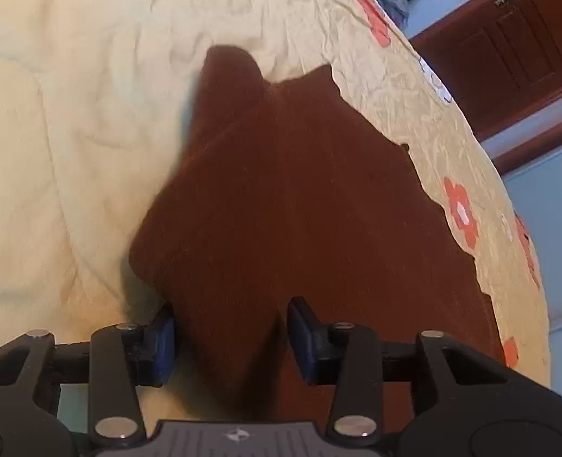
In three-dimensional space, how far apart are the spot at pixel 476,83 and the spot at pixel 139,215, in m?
2.686
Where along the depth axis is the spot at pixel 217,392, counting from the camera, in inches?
5.4
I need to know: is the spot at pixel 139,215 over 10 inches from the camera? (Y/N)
N.
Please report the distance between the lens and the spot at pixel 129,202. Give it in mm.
152
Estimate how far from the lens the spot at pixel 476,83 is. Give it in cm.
229.8
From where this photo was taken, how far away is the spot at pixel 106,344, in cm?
8.9
